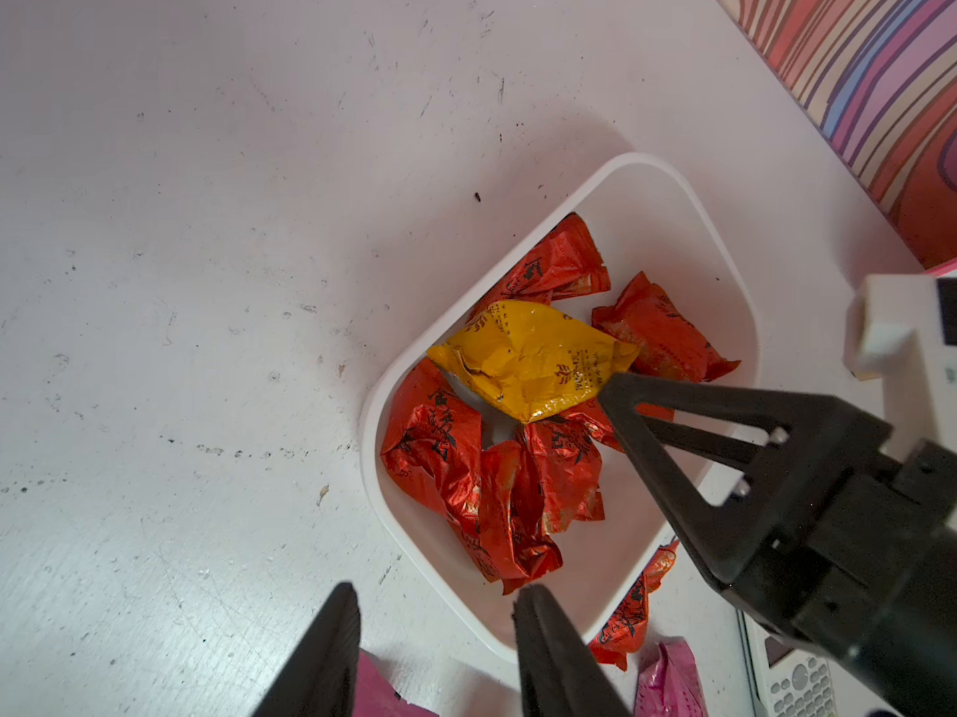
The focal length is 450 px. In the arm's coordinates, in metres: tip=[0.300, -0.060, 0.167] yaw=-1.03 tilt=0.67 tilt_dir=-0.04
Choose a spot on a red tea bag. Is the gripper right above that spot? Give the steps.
Red tea bag: at (565, 462)
Spot straight below the gripper: (321, 482)
Gap right in the picture ≈ 0.119 m
Gap up in the picture ≈ 0.009 m
Picture right, in the arm's axes = (cos(yaw), sin(yaw)) = (cos(-1.03), sin(-1.03)) = (0.515, -0.857)
Picture up, in the arm's axes = (-sin(yaw), cos(yaw)) = (0.857, 0.515)
Move = gap right * picture right + gap up * picture up = 0.119 * (0.515, -0.857) + 0.009 * (0.857, 0.515) = (0.069, -0.097) m
New position = tip + move = (0.300, -0.060) + (0.069, -0.097) = (0.369, -0.157) m
Distance to move = sqrt(0.069^2 + (-0.097)^2) = 0.119 m
Lined up (within 0.02 m)? 0.119 >= 0.02, so no
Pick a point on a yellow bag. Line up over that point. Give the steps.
Yellow bag: at (530, 357)
Spot straight below the gripper: (321, 482)
Gap right in the picture ≈ 0.095 m
Gap up in the picture ≈ 0.061 m
Picture right, in the arm's axes = (cos(yaw), sin(yaw)) = (cos(-1.03), sin(-1.03)) = (0.515, -0.857)
Picture up, in the arm's axes = (-sin(yaw), cos(yaw)) = (0.857, 0.515)
Move = gap right * picture right + gap up * picture up = 0.095 * (0.515, -0.857) + 0.061 * (0.857, 0.515) = (0.101, -0.050) m
New position = tip + move = (0.300, -0.060) + (0.101, -0.050) = (0.401, -0.110) m
Distance to move = sqrt(0.101^2 + (-0.050)^2) = 0.113 m
Lined up before moving (within 0.02 m)? 0.113 >= 0.02, so no
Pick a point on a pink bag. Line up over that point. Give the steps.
Pink bag: at (672, 715)
Spot straight below the gripper: (321, 482)
Gap right in the picture ≈ 0.212 m
Gap up in the picture ≈ -0.146 m
Picture right, in the arm's axes = (cos(yaw), sin(yaw)) = (cos(-1.03), sin(-1.03)) = (0.515, -0.857)
Picture up, in the arm's axes = (-sin(yaw), cos(yaw)) = (0.857, 0.515)
Move = gap right * picture right + gap up * picture up = 0.212 * (0.515, -0.857) + (-0.146) * (0.857, 0.515) = (-0.016, -0.257) m
New position = tip + move = (0.300, -0.060) + (-0.016, -0.257) = (0.284, -0.317) m
Distance to move = sqrt((-0.016)^2 + (-0.257)^2) = 0.257 m
Lined up before moving (within 0.02 m)? 0.257 >= 0.02, so no
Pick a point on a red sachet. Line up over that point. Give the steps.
Red sachet: at (645, 321)
Spot straight below the gripper: (321, 482)
Gap right in the picture ≈ 0.191 m
Gap up in the picture ≈ 0.085 m
Picture right, in the arm's axes = (cos(yaw), sin(yaw)) = (cos(-1.03), sin(-1.03)) = (0.515, -0.857)
Picture up, in the arm's axes = (-sin(yaw), cos(yaw)) = (0.857, 0.515)
Move = gap right * picture right + gap up * picture up = 0.191 * (0.515, -0.857) + 0.085 * (0.857, 0.515) = (0.171, -0.120) m
New position = tip + move = (0.300, -0.060) + (0.171, -0.120) = (0.471, -0.180) m
Distance to move = sqrt(0.171^2 + (-0.120)^2) = 0.209 m
Lined up before moving (within 0.02 m)? 0.209 >= 0.02, so no
